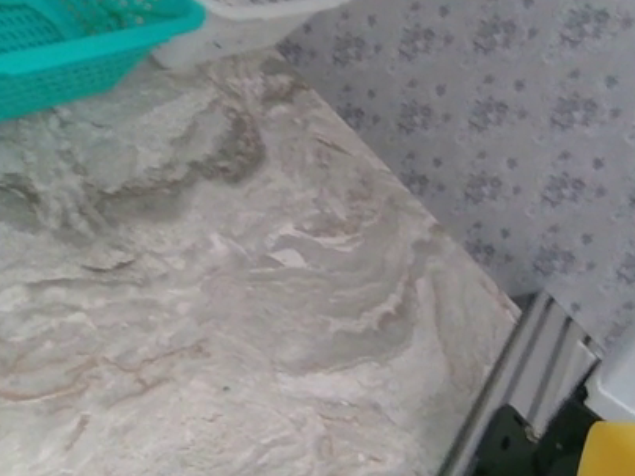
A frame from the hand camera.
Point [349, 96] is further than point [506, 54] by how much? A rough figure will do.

107 mm

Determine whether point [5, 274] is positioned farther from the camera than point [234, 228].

nope

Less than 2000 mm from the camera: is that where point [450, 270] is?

yep

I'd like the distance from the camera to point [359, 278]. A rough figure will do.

568 mm

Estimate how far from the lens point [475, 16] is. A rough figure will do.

669 mm

